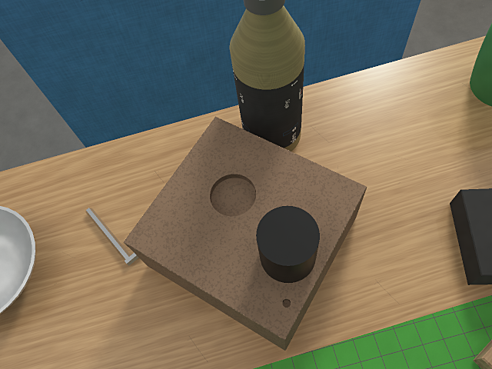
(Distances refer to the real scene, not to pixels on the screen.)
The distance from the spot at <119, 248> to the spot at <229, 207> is 5.0 inches.
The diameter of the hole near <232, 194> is 1.5 inches.
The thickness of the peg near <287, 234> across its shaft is 1.7 inches.
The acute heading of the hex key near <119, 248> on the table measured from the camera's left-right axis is 48°.
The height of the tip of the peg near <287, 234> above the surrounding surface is 1.8 inches.
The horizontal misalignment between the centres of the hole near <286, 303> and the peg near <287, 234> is 1.4 inches.
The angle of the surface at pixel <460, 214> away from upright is 0°.
